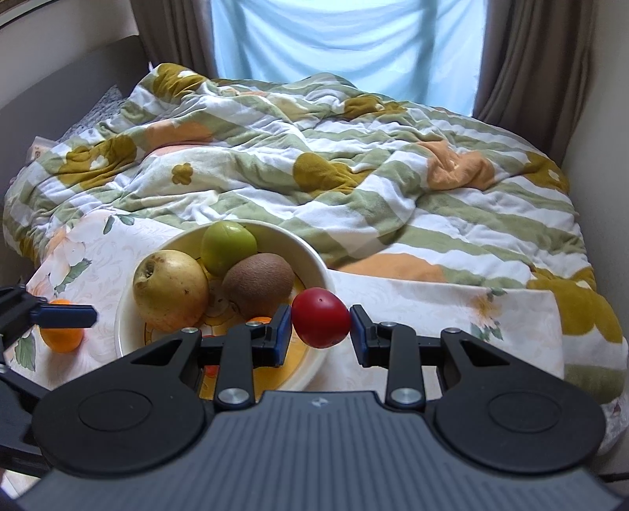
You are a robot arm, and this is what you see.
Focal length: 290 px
**Question:** If the robot picked up the tomato at (322, 322), would it need to carry it left or right to reach the bowl at (132, 334)?
A. right
B. left
**Answer:** B

**Question:** In this image, would the green apple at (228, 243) be right or left of the bowl at (132, 334)?
A. right
B. left
**Answer:** A

**Question:** In terms of width, is the tomato at (322, 322) smaller than 2 inches?
A. No
B. Yes
**Answer:** B

